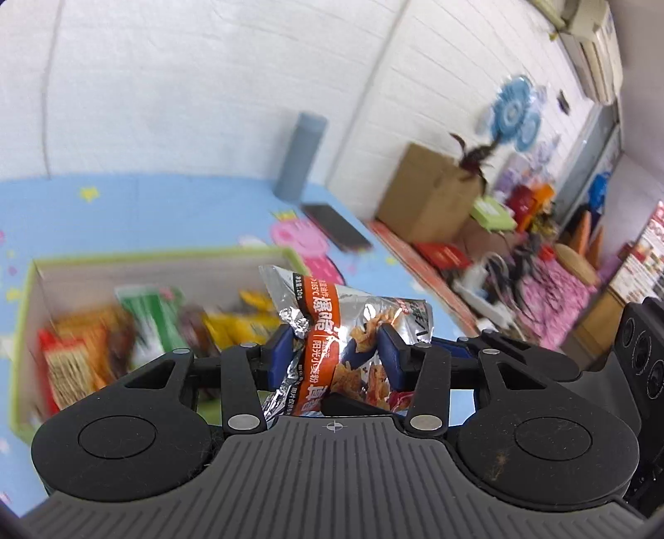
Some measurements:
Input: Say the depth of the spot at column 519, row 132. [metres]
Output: 1.099 metres
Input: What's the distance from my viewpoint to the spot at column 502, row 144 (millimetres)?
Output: 1094 millimetres
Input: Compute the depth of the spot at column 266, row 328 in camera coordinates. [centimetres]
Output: 27.3 centimetres
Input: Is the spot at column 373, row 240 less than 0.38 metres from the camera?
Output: nope
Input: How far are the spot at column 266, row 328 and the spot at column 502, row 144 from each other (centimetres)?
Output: 123.7 centimetres
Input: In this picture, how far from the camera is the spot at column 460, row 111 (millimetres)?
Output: 853 millimetres
